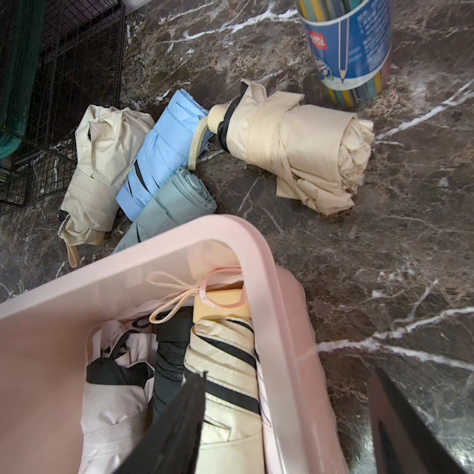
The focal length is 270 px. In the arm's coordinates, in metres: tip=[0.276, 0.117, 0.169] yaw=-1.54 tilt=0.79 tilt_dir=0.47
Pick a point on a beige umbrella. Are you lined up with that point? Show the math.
Beige umbrella: at (307, 142)
Spot straight below the gripper: (298, 381)
Gap right in the image ≈ -0.014 m, ignoring height (the point only appears right of the landing spot because of the viewpoint)
Gap up in the image ≈ 0.150 m
Image right, in the arm's axes = (cos(yaw), sin(yaw)) = (cos(-1.54), sin(-1.54)) = (0.031, -1.000)
Image up, in the arm's axes = (-sin(yaw), cos(yaw)) = (1.000, 0.031)
Move = gap right × image right + gap up × image up = -0.014 × (0.031, -1.000) + 0.150 × (1.000, 0.031) = (0.150, 0.019) m
Goal = tip + move = (0.276, 0.117) + (0.150, 0.019) = (0.426, 0.136) m
Distance to move = √(0.150² + 0.019²) = 0.151 m
Lined up (within 0.02 m)? 0.151 ≥ 0.02, so no
